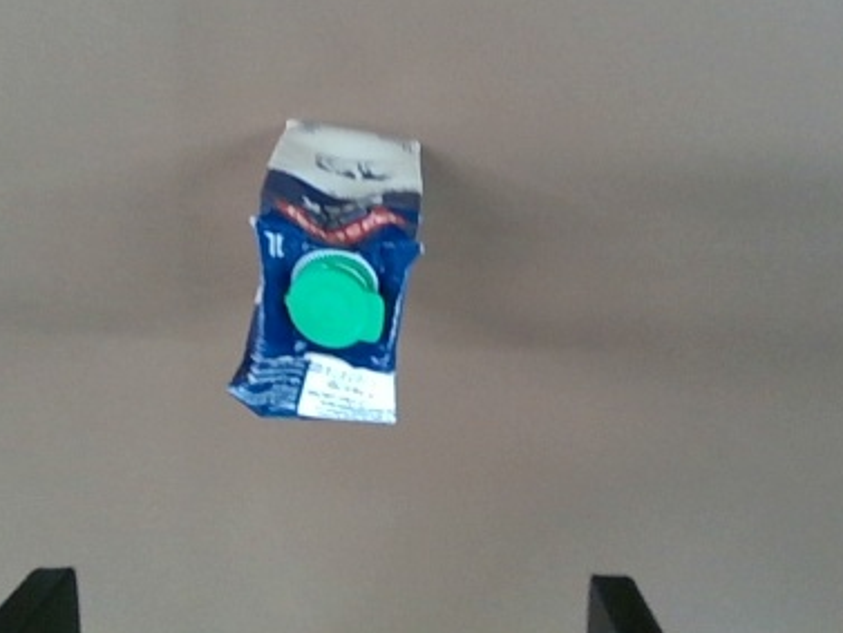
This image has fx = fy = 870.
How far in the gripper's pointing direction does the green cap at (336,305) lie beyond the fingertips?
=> About 5.7 inches.
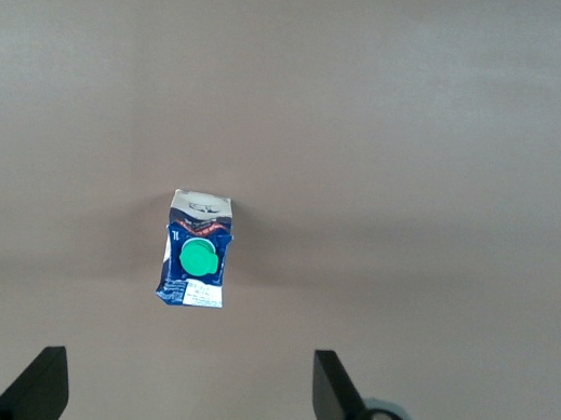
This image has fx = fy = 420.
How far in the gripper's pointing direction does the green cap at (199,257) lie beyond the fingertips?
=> About 8.4 inches.
